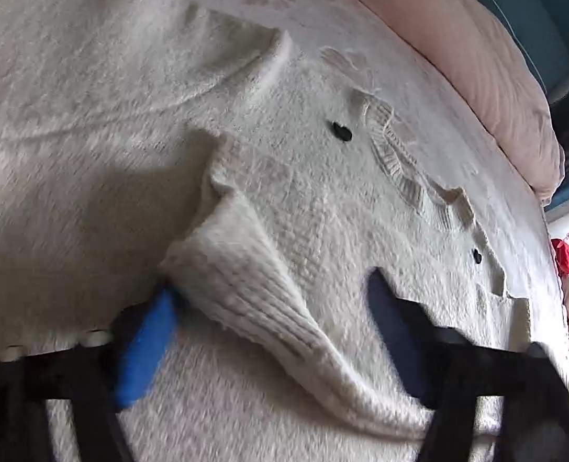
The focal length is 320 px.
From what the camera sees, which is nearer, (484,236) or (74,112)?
(74,112)

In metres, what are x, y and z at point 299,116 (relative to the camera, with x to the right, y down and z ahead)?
(0.010, -0.074, 0.200)

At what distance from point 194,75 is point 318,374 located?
0.160m

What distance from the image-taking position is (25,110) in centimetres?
9.0

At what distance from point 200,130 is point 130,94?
38 millimetres

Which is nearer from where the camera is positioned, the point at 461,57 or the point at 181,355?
the point at 181,355

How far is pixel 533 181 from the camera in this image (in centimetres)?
99.2

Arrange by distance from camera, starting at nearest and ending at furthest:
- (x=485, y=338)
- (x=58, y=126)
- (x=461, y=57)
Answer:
1. (x=58, y=126)
2. (x=485, y=338)
3. (x=461, y=57)

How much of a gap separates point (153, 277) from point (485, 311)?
1.045ft

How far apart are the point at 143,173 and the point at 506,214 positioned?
0.628 meters

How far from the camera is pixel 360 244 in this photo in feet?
0.628

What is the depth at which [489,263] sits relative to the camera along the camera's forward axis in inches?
13.29

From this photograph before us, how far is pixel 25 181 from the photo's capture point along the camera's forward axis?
0.284 ft

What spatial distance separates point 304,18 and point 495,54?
2.450 feet

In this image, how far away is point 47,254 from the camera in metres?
0.088

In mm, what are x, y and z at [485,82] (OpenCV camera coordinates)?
(521, -358, 642)

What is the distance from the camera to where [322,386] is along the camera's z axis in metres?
0.134

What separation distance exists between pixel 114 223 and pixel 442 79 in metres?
0.730

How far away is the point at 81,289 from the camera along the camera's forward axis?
0.309 feet

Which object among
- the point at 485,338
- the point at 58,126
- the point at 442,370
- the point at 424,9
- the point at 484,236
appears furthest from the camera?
the point at 424,9

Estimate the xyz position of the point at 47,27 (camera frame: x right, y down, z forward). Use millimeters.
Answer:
(-115, -94, 101)

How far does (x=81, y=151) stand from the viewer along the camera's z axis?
104 mm

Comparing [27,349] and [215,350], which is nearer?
[27,349]
